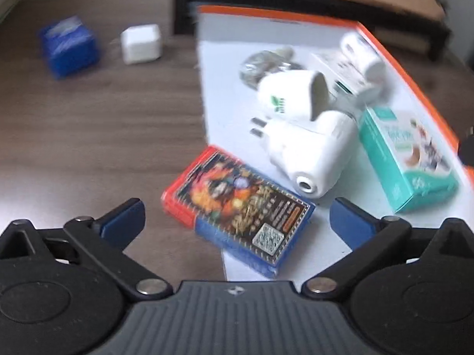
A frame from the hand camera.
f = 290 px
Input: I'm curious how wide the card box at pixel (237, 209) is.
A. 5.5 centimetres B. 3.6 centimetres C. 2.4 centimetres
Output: A
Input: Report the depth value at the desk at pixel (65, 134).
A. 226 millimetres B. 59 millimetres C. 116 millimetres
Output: A
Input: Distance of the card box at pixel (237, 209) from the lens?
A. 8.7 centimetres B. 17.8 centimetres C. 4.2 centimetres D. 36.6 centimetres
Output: B
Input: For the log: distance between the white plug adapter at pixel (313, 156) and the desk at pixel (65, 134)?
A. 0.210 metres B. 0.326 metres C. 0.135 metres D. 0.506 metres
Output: A
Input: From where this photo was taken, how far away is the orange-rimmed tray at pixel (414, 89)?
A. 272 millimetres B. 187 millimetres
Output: A
